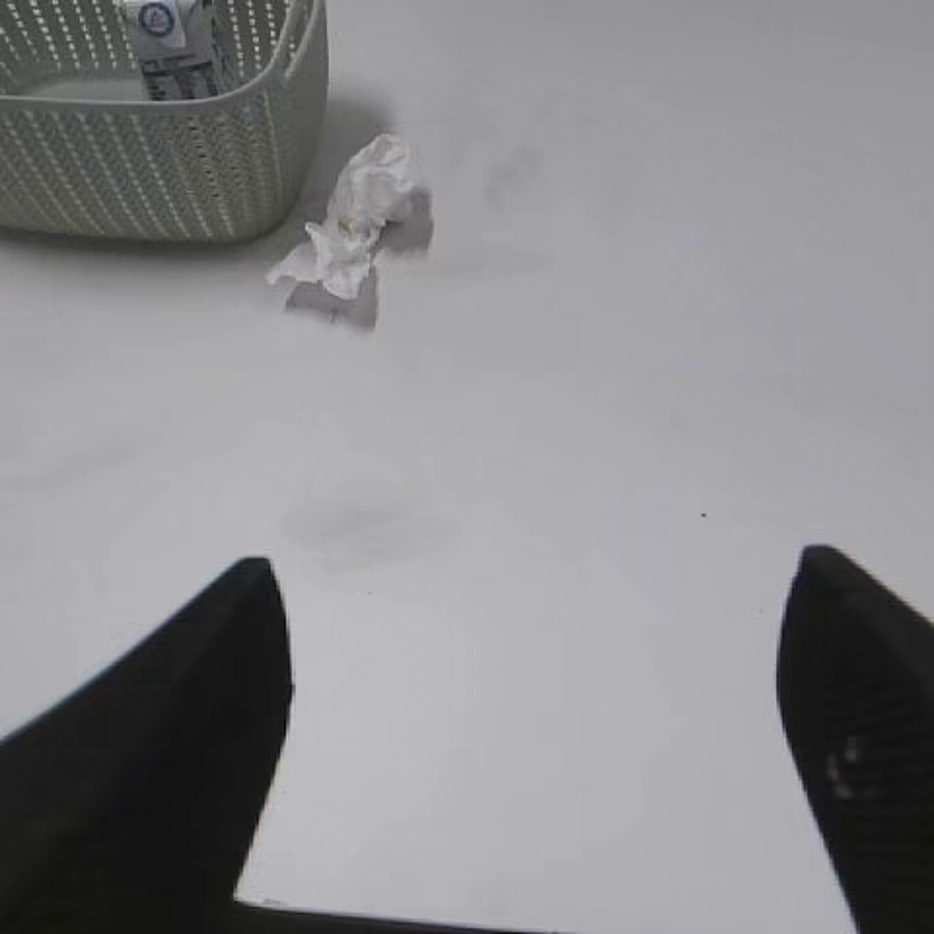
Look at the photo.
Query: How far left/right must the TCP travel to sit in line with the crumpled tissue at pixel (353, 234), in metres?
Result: left: 0.082
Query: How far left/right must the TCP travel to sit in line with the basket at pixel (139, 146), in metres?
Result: left: 0.161
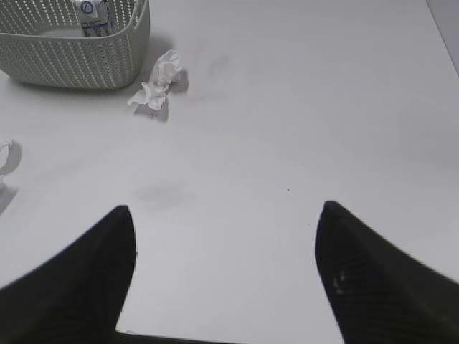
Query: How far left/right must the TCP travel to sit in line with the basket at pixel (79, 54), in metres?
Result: left: 0.161
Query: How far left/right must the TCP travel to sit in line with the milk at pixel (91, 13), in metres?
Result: left: 0.159
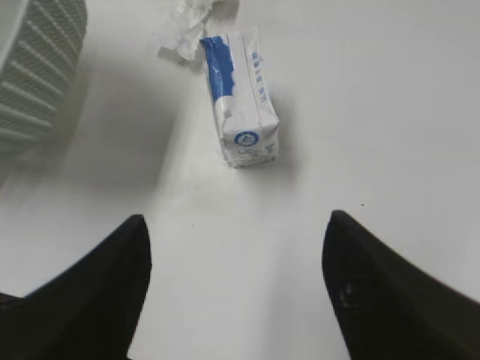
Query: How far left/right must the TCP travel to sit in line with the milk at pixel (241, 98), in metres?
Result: right: 0.004
